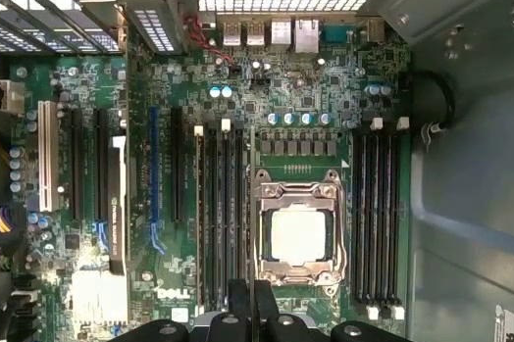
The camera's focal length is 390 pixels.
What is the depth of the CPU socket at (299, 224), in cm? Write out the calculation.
Physical size ≈ 8.0 cm
Edge pixels: (299, 183), (299, 283)
Size in the image = 283 - 183 = 100 px
Distance from the camera = focal length · physical size / size in the image = 390 · 8.0 / 100 = 31.2 cm
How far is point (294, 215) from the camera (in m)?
0.304
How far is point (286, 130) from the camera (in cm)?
30.7
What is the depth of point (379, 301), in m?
0.307
